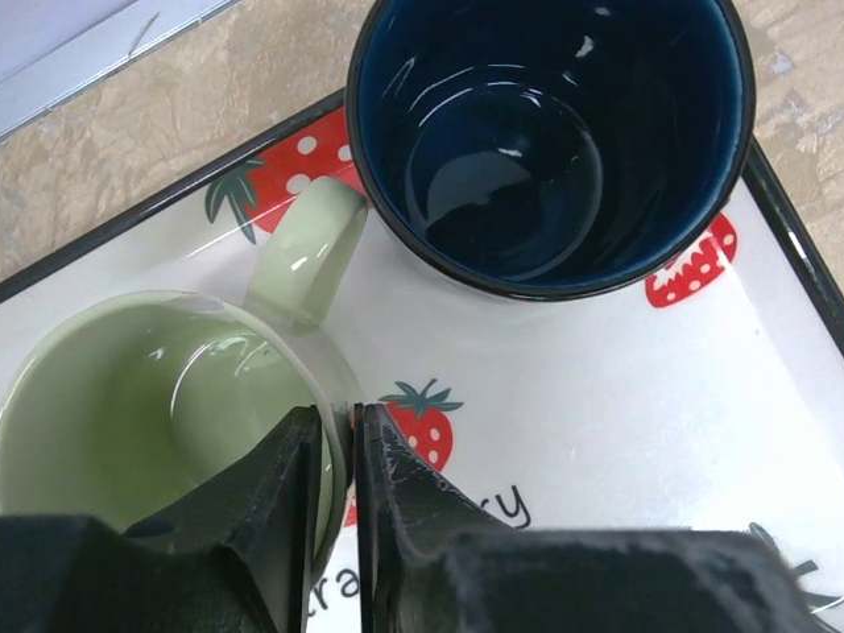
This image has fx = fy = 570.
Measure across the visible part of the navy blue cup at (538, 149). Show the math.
Real span ≈ 8.5 cm
Edge pixels: (351, 149), (745, 149)
Span in the image = 745 - 351 = 394 px
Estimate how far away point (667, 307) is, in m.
0.20
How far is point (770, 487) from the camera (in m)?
0.20
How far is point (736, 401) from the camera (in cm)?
20.1
